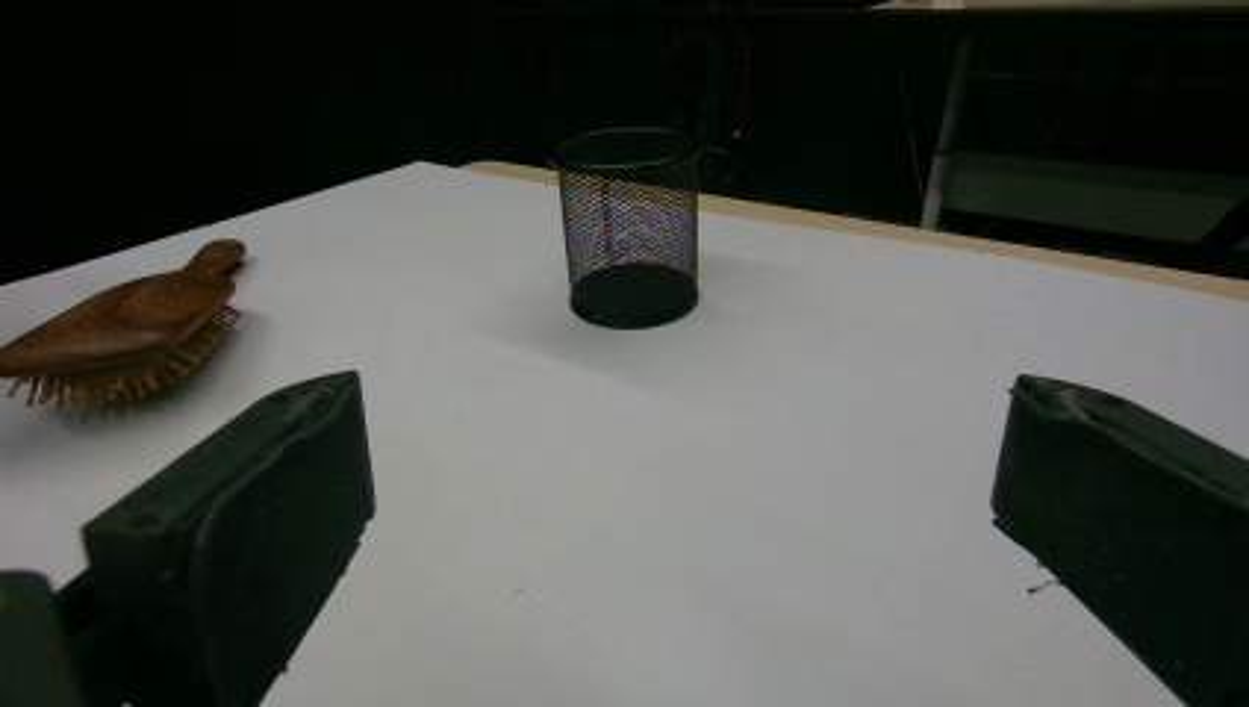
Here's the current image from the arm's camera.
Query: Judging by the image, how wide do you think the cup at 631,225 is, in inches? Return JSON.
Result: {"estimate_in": 3.0}
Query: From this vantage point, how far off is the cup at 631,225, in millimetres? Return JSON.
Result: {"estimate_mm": 349}
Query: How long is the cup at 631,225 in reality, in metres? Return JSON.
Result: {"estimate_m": 0.127}
